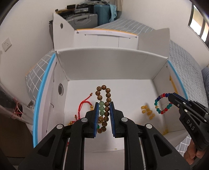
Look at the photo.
(1) Of point (128, 48) and the open white box at (107, 65), which one is farther from the camera?
Solution: point (128, 48)
(2) distance point (170, 96) and point (80, 83)
[inches] Digits only.
Solution: 9.9
(3) Range to point (170, 96), in inches? Digits only.
Solution: 5.2
(4) Along the viewing direction, how far away is point (46, 62), in inches? Digits only.
Solution: 5.8
(5) Would point (49, 57) be more than 3 inches from the camera in this shot?
Solution: Yes.
(6) Compare the depth of point (66, 65) and point (157, 86); which is closer to the camera?
Solution: point (66, 65)
(7) Compute the norm of the vector from point (66, 65) to point (157, 86). [inches] Digits only.
Solution: 12.5
(8) Give me the depth of point (80, 83). [inches] Digits only.
Solution: 9.8
